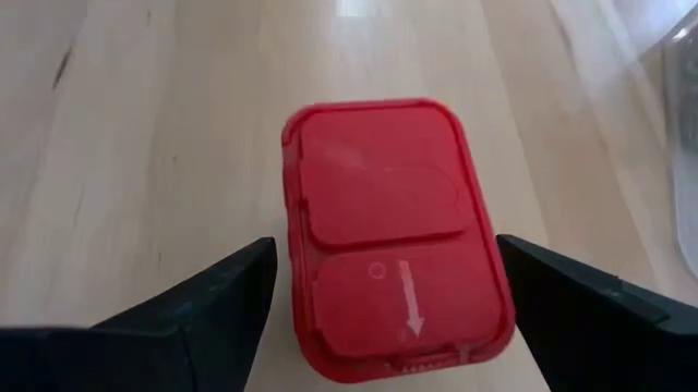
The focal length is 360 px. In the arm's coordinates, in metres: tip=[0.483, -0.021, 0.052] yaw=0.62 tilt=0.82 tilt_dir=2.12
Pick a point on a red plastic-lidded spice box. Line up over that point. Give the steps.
Red plastic-lidded spice box: at (394, 228)
Where the gripper would land: (382, 258)
Error right in the picture ~ -0.003 m
Error up in the picture ~ -0.004 m
Picture right, in the arm's axes = (cos(yaw), sin(yaw)) = (cos(0.62), sin(0.62)) = (0.814, 0.581)
Picture up, in the arm's axes = (-sin(yaw), cos(yaw)) = (-0.581, 0.814)
Move = error right * picture right + error up * picture up = -0.003 * (0.814, 0.581) + (-0.004) * (-0.581, 0.814) = (0.000, -0.005) m
New position = tip + move = (0.483, -0.021) + (0.000, -0.005) = (0.483, -0.026) m
Distance to move = sqrt(0.000**2 + (-0.005)**2) = 0.005 m
Lined up before moving (within 0.02 m)? 0.005 < 0.02, so yes
